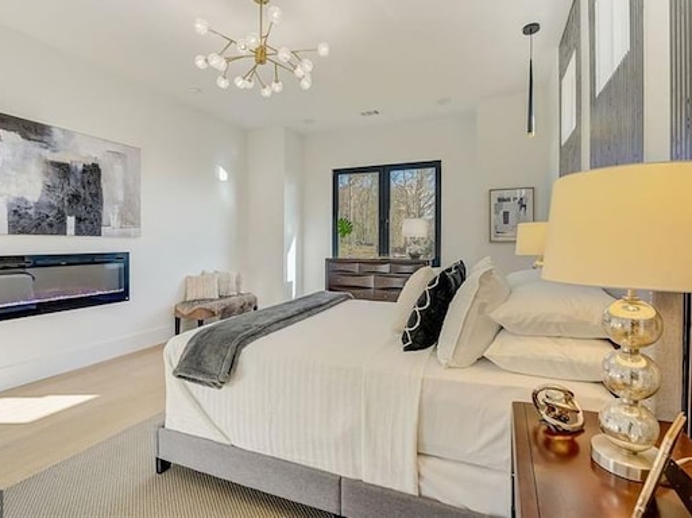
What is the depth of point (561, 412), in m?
1.130
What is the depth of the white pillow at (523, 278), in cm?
237.3
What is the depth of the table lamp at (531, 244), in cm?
265.6
